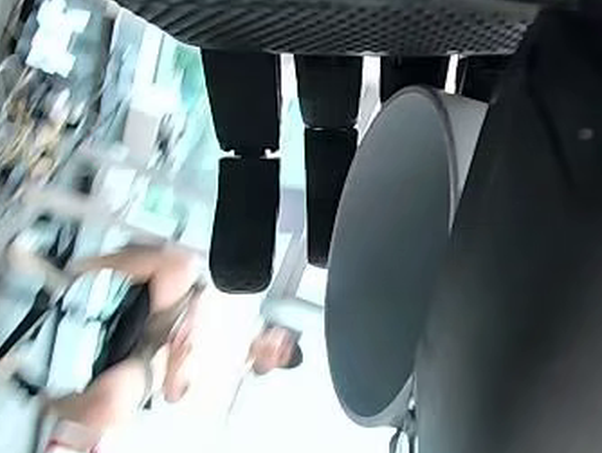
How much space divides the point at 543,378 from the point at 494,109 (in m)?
0.029

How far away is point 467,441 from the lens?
0.061 meters

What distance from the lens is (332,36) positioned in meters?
0.099

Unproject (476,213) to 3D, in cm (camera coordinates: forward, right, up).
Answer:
(5.9, 2.0, 0.1)

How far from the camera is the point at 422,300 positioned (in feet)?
0.381

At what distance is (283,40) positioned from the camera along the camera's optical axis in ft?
0.346

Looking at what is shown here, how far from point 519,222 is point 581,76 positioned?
0.015 m

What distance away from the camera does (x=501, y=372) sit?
0.056 meters

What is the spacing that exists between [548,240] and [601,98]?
14mm

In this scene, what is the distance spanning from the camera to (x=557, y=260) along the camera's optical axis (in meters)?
0.049

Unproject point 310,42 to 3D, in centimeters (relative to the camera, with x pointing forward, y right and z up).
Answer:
(10.4, 0.2, 3.6)

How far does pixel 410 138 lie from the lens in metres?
0.114

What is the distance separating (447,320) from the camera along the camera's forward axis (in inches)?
2.53

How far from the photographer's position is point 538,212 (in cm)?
5.0

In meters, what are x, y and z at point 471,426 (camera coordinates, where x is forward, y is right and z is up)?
(0.060, 0.020, -0.023)
